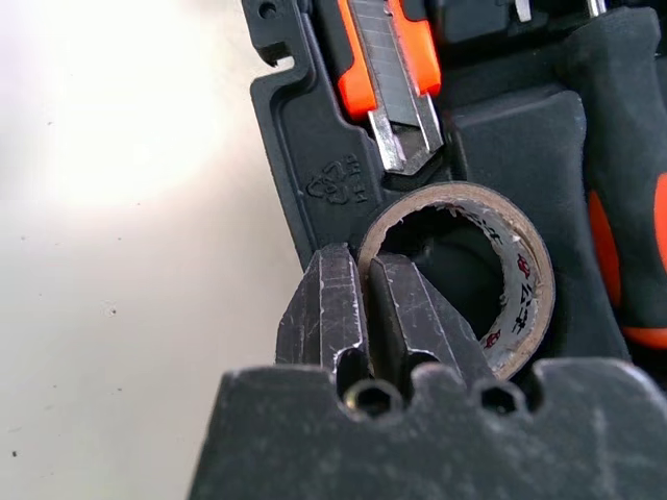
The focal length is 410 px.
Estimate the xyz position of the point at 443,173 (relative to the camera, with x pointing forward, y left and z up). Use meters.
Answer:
(0.118, -0.033, 0.021)

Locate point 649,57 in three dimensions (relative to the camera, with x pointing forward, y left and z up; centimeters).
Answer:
(10.6, -8.4, 5.0)

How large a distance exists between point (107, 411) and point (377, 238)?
10.6cm

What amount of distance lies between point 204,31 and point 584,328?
0.479 ft

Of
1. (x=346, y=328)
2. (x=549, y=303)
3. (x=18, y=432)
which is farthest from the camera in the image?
(x=18, y=432)

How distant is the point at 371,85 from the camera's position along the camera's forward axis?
4.56 inches

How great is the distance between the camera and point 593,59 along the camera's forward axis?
111 millimetres

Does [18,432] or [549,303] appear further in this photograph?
[18,432]

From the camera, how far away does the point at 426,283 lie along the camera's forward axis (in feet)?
0.27

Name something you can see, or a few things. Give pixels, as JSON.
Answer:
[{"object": "grey tape ring", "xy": [521, 281]}]

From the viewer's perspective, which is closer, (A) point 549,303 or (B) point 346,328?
(B) point 346,328

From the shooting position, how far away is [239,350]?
0.13m

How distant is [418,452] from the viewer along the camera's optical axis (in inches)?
1.75

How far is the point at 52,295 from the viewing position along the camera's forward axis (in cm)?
13.7

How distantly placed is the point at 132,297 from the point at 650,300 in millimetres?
150

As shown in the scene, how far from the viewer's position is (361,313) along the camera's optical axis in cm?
7.1

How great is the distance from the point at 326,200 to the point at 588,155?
73 mm

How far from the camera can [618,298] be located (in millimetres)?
110
